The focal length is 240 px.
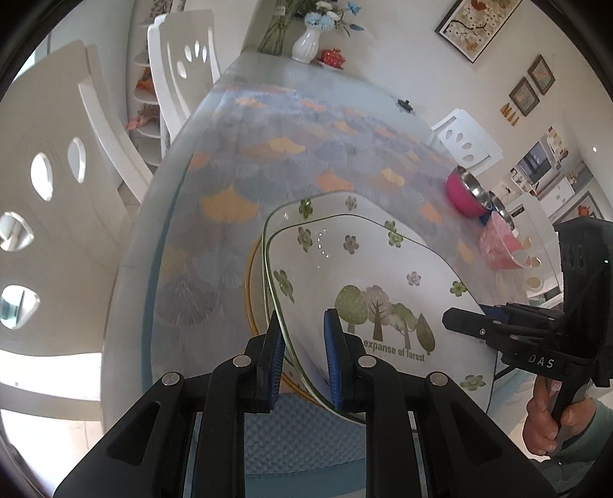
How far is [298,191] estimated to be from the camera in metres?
0.266

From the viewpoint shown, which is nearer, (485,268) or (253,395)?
(253,395)

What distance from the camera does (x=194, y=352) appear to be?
0.148 meters

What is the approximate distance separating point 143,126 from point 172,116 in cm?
68.3

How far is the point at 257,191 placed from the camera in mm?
244

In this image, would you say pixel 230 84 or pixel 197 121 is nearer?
pixel 197 121

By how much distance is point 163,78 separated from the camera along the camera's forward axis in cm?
27.0

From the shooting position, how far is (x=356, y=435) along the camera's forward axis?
0.504 ft

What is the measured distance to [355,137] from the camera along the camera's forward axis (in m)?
0.404

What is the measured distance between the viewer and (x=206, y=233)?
19.9cm

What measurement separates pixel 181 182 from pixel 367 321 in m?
0.223

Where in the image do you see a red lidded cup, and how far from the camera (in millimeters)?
[332,58], 650 millimeters

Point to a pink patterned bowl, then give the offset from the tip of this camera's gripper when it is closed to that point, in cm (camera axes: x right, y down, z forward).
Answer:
[502, 241], offset (36.3, -6.1, 18.7)

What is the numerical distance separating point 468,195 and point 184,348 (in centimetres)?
49.8

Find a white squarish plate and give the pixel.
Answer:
(364, 276)

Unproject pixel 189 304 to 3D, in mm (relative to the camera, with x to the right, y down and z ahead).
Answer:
(-89, 37, 164)

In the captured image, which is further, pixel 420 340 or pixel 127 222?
pixel 127 222

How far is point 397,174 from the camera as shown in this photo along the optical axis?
38.5 centimetres

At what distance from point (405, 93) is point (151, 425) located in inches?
50.11

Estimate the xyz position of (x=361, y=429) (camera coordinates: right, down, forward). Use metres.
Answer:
(0.050, 0.148, 0.158)
